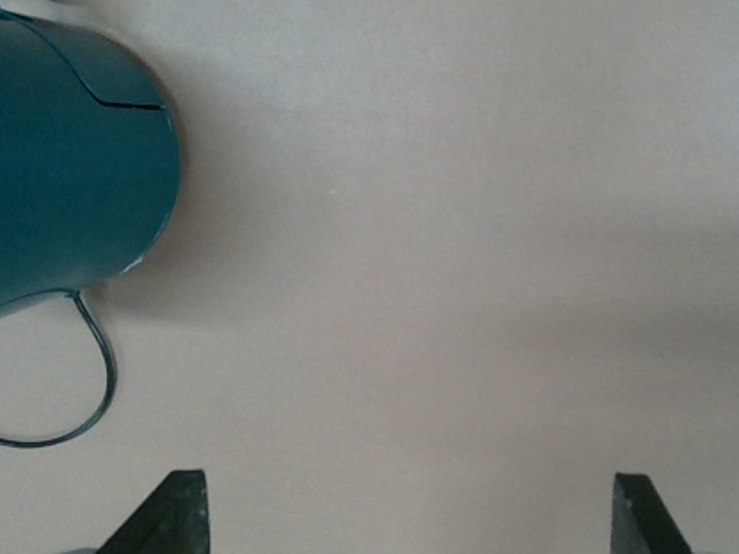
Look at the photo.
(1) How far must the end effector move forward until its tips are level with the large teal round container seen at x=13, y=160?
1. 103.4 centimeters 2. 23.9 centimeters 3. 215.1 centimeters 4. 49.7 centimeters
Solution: 2. 23.9 centimeters
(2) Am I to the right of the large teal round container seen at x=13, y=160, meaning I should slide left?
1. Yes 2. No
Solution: 1. Yes
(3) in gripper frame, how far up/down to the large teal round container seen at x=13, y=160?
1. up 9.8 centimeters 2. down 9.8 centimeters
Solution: 1. up 9.8 centimeters
